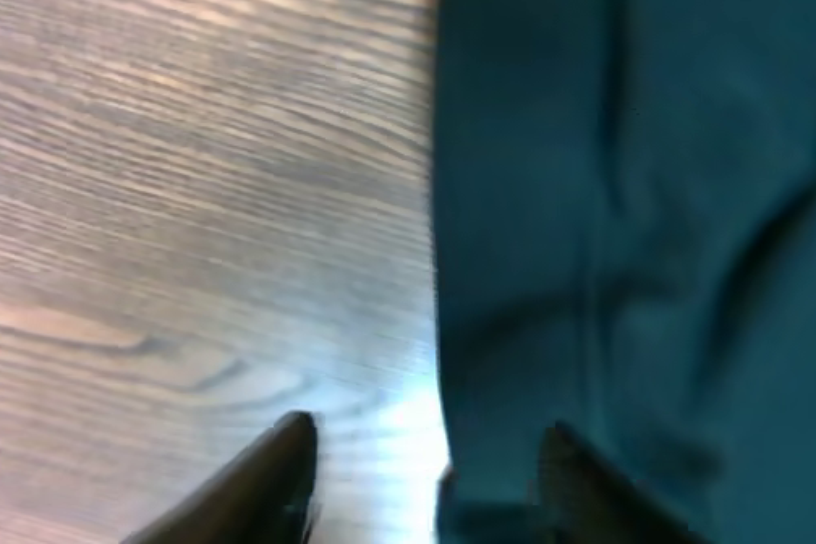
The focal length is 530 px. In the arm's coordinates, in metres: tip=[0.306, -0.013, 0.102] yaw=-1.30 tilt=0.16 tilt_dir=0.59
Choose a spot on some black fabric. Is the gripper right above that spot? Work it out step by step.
Black fabric: pixel (690, 164)
Going straight down, the gripper lands at: (444, 256)
Offset right in the image ≈ 0.086 m
Offset up in the image ≈ 0.037 m
Image right, in the arm's axes = (cos(yaw), sin(yaw)) = (cos(-1.30), sin(-1.30)) = (0.267, -0.964)
Image up, in the arm's axes = (-sin(yaw), cos(yaw)) = (0.964, 0.267)
Move = offset right * image right + offset up * image up = 0.086 * (0.267, -0.964) + 0.037 * (0.964, 0.267) = (0.059, -0.073) m
Goal = tip + move = (0.306, -0.013) + (0.059, -0.073) = (0.365, -0.086) m
Length of the move = sqrt(0.059^2 + (-0.073)^2) = 0.094 m
Lined up (within 0.02 m)? 0.094 >= 0.02, so no
